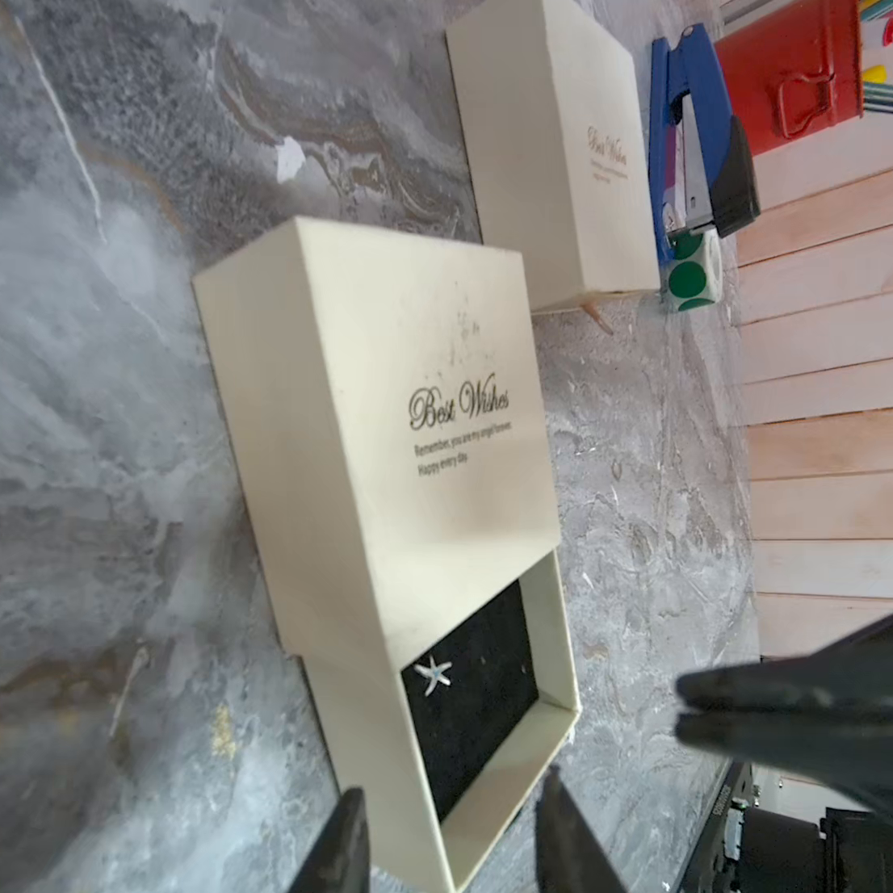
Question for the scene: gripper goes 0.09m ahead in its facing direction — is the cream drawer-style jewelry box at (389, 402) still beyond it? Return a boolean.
false
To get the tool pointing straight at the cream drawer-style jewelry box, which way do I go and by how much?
I'd say 0.012m left and 0.056m up.
